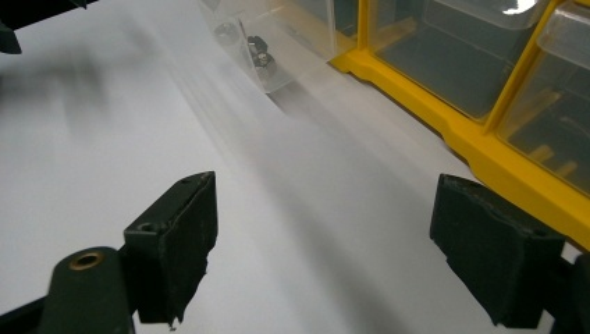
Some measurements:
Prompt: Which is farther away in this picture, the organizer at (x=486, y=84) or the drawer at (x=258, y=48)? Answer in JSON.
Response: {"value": "drawer"}

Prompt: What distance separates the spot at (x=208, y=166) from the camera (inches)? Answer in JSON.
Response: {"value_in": 9.4}

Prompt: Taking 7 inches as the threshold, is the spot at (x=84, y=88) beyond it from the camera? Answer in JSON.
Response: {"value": true}

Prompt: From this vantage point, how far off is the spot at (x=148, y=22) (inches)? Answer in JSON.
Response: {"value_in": 15.9}

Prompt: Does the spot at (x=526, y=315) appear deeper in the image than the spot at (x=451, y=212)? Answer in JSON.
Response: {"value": false}

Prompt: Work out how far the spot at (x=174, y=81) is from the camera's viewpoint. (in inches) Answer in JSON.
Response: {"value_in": 12.4}

